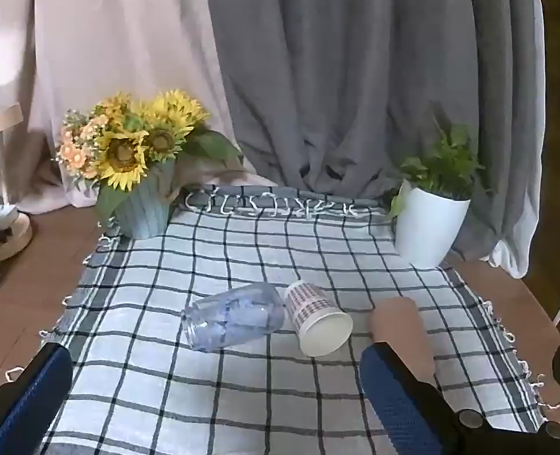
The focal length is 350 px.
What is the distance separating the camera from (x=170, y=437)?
0.299 meters

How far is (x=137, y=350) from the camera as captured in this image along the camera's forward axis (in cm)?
39.3

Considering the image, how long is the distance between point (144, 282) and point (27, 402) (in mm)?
472

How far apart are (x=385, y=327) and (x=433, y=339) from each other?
11.4 centimetres

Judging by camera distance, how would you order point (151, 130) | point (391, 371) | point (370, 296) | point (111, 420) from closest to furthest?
1. point (391, 371)
2. point (111, 420)
3. point (151, 130)
4. point (370, 296)

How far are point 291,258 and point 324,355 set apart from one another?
0.218 metres

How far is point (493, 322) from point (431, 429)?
0.553 metres

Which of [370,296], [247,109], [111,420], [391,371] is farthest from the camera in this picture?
[247,109]

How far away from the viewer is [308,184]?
0.755 m

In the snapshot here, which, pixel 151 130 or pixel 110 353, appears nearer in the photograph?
pixel 110 353

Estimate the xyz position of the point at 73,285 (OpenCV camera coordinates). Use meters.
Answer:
(-0.327, 0.091, 0.485)

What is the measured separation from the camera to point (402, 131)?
694 mm

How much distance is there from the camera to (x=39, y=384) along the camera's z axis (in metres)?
0.069

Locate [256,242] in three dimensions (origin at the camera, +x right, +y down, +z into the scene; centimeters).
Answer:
(-4.3, 2.8, 64.9)

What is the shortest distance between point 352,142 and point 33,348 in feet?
2.119

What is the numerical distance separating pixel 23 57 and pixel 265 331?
70.6 cm

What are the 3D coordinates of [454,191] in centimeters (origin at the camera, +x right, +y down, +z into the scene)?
(31.7, -6.6, 57.3)

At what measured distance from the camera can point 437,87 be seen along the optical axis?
0.594m

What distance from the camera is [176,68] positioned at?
598 mm

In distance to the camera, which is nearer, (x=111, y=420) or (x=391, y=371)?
(x=391, y=371)

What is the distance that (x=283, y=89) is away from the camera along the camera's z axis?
2.045 feet

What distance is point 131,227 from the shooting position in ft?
1.980

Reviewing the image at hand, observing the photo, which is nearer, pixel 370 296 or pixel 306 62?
pixel 370 296
